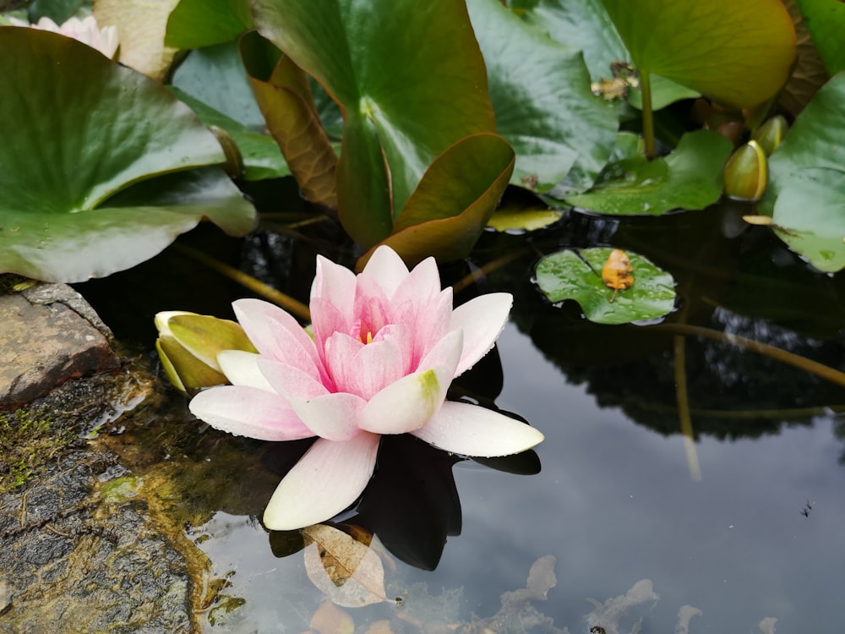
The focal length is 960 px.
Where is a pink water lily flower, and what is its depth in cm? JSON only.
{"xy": [360, 380], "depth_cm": 35.0}
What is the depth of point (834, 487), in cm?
37.1
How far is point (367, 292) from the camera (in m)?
0.376
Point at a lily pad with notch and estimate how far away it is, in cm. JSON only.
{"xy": [596, 294], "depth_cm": 45.9}
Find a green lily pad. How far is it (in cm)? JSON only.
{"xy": [660, 177], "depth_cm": 55.8}
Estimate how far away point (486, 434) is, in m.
0.363
